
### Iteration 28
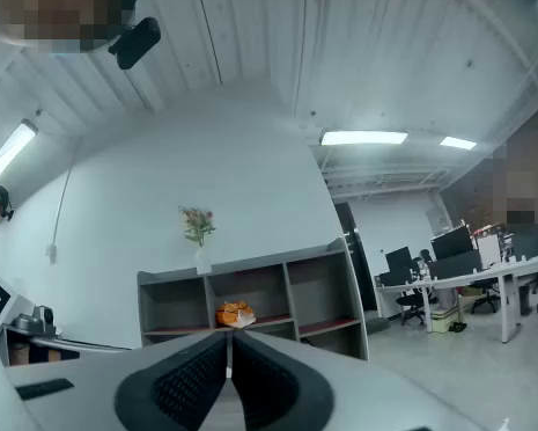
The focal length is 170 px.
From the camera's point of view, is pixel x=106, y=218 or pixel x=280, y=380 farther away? pixel x=106, y=218

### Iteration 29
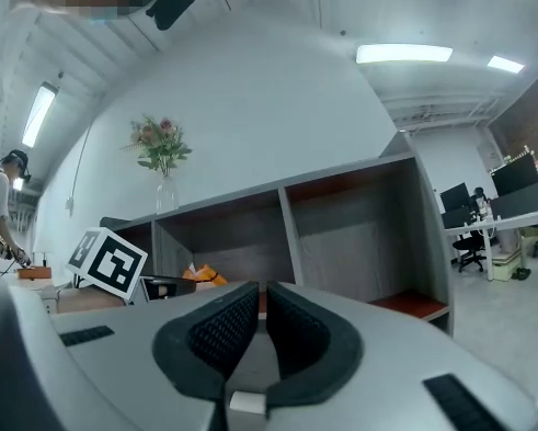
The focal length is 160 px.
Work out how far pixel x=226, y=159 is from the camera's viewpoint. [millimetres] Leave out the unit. 477
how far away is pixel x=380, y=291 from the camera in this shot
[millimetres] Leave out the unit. 328
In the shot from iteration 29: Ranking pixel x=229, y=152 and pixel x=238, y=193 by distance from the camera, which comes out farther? pixel x=229, y=152
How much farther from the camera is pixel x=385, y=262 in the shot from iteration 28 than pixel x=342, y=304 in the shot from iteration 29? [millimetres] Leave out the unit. 3418
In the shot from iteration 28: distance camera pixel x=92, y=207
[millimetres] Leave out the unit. 866
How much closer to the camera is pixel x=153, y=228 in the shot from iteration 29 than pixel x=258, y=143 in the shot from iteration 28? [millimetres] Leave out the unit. 743
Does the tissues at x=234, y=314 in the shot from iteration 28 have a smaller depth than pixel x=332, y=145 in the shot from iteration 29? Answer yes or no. no
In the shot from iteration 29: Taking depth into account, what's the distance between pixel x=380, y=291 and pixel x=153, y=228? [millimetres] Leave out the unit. 545
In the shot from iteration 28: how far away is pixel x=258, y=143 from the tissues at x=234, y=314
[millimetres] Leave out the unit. 973
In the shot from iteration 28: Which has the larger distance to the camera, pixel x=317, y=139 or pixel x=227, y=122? pixel x=317, y=139
